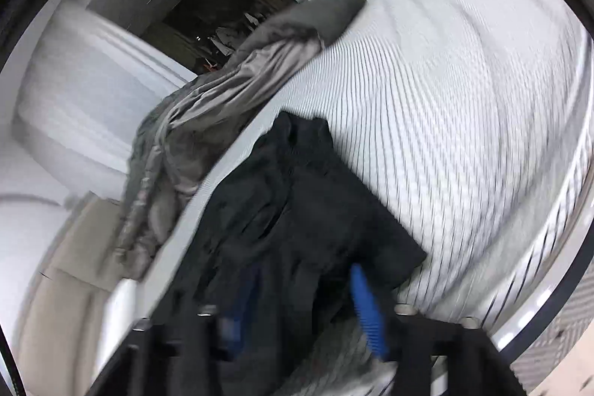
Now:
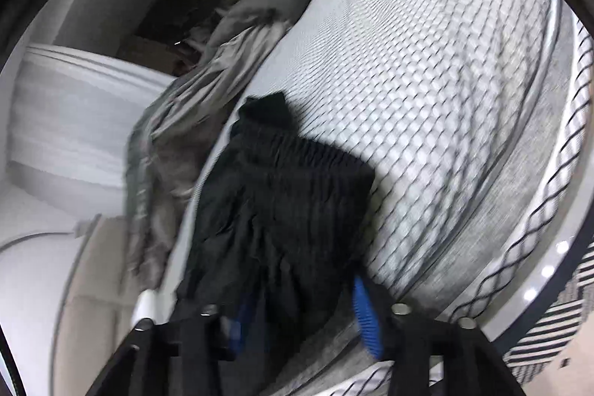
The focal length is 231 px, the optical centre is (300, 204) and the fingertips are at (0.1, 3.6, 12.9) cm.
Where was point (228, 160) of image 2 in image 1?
[254, 167]
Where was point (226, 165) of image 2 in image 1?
[251, 171]
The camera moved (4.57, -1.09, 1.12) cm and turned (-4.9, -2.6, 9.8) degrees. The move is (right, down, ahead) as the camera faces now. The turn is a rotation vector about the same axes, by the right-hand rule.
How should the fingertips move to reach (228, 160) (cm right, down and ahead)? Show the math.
Same point in image 1: (254, 167)
Lens distortion: too large to triangulate
Depth ≈ 33.1 cm
Right of the camera ≈ -10.9 cm
Down from the camera ≈ -6.6 cm
From the fingertips = (right, down, depth) - fingertips = (-10.9, -6.6, 33.1) - (0.1, 3.6, 12.9) = (-11.0, -10.2, 20.2) cm
If I closed now, would that point be between the fingertips? no
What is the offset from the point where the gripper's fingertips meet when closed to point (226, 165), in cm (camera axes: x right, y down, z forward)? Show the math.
Same point in image 1: (251, 171)
Lens distortion: too large to triangulate
Depth ≈ 33.5 cm
Right of the camera ≈ -11.3 cm
Down from the camera ≈ -6.0 cm
From the fingertips = (right, down, depth) - fingertips = (-11.3, -6.0, 33.5) - (0.1, 3.6, 12.9) = (-11.4, -9.6, 20.6) cm
If I closed now, would that point be between the fingertips? no
